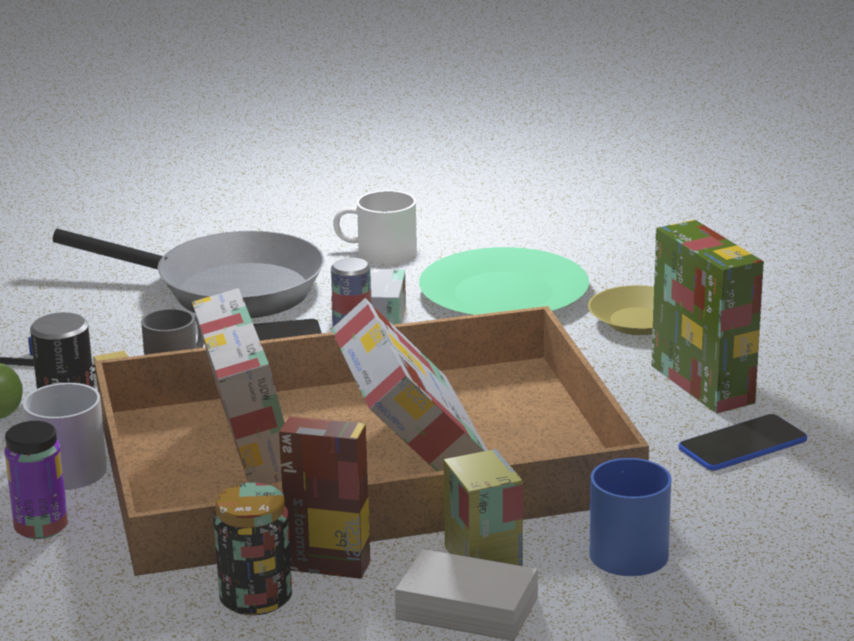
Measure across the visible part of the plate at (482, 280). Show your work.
True span ~ 24.2 cm
Edges: (419, 284), (586, 275)
Apparent span = sqrt((586 - 419)**2 + (284 - 275)**2) = 167 px
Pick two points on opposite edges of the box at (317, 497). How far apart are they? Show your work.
True span ~ 9.1 cm
Edges: (284, 499), (368, 496)
Apparent span = sqrt((368 - 284)**2 + (499 - 496)**2) = 84 px
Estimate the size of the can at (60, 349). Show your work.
True span ~ 9.1 cm
Edges: (57, 313), (64, 382)
Apparent span = sqrt((64 - 57)**2 + (382 - 313)**2) = 69 px
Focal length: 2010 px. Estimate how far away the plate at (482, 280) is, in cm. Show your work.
Distance from the camera = focal length * true span / apparent span = 2010 * 24.2 / 167 = 291.3 cm
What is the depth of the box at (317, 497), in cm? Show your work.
Distance from the camera = focal length * true span / apparent span = 2010 * 9.1 / 84 = 217.8 cm
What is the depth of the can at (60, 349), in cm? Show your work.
Distance from the camera = focal length * true span / apparent span = 2010 * 9.1 / 69 = 265.1 cm
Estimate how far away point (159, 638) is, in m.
2.121
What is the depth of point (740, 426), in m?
2.504
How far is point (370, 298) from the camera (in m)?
2.679
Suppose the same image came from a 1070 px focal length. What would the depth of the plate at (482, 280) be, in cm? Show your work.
Distance from the camera = focal length * true span / apparent span = 1070 * 24.2 / 167 = 155.1 cm
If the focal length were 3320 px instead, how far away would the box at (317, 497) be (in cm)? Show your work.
Distance from the camera = focal length * true span / apparent span = 3320 * 9.1 / 84 = 359.7 cm
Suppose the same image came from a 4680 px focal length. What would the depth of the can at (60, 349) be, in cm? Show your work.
Distance from the camera = focal length * true span / apparent span = 4680 * 9.1 / 69 = 617.2 cm
